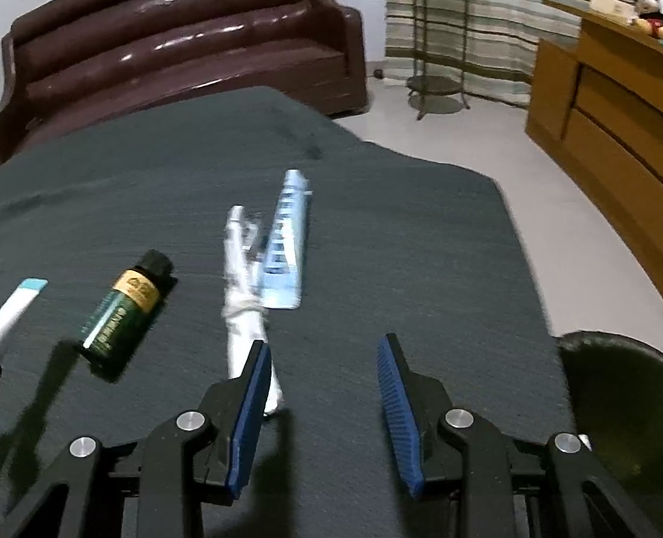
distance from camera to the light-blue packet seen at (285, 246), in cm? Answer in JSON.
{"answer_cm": 19.6}
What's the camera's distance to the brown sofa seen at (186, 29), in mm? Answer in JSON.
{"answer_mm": 1565}
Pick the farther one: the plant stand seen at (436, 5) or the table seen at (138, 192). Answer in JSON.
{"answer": "plant stand"}
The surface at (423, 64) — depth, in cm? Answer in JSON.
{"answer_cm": 162.9}
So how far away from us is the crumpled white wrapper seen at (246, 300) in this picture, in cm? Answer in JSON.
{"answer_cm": 17.1}
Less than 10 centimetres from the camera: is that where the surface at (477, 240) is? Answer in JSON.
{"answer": false}
